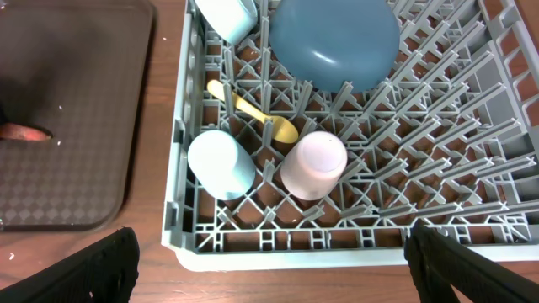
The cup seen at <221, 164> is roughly 5.9 cm across.
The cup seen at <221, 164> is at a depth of 29.4 cm.
